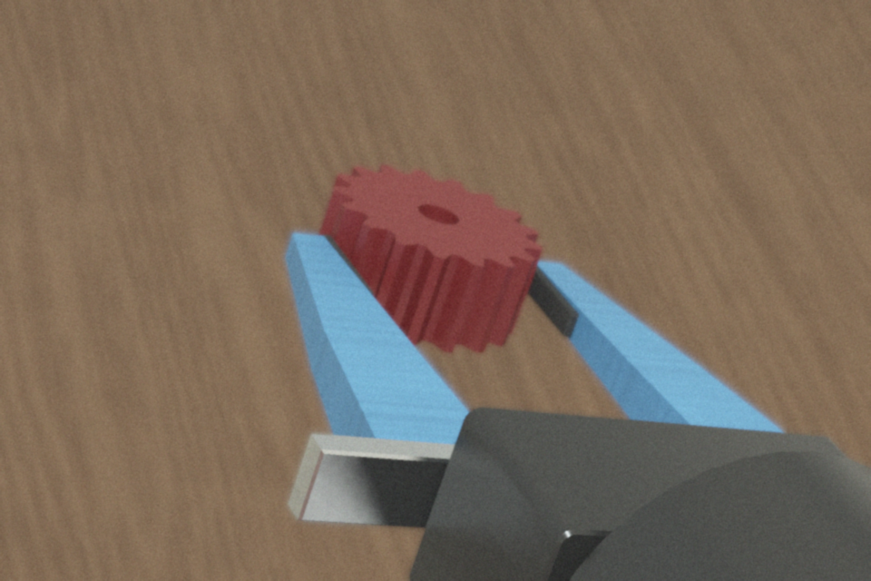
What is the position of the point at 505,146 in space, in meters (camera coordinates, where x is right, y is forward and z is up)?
(0.062, 2.472, 0.128)

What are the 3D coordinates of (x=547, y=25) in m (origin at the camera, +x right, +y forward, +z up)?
(0.107, 2.647, 0.251)

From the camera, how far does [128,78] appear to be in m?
2.432

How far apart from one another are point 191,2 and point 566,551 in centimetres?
215.4

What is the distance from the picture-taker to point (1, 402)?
2068 millimetres

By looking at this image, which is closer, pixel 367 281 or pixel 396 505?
pixel 396 505

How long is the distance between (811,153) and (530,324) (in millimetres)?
425

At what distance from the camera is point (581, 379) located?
223.5 cm

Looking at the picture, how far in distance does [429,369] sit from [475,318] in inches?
1.93

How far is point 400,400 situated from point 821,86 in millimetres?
2225

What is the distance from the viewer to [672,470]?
0.460 m

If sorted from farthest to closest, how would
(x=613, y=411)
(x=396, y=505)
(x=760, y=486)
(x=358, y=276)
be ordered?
(x=613, y=411)
(x=358, y=276)
(x=396, y=505)
(x=760, y=486)

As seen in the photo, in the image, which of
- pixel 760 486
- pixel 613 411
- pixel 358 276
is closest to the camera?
pixel 760 486

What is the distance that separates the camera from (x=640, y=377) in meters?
0.527

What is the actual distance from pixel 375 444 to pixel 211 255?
5.934 feet

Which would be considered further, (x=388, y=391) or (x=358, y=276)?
(x=358, y=276)

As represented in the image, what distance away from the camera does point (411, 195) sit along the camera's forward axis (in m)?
0.559

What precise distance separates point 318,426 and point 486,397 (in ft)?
0.486

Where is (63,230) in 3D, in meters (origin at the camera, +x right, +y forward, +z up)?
(-0.300, 2.245, 0.049)

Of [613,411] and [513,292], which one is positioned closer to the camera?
[513,292]

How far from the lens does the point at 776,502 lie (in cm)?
42.2

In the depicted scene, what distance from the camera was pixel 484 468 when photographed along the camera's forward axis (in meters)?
0.452

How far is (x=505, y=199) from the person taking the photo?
2.409 meters
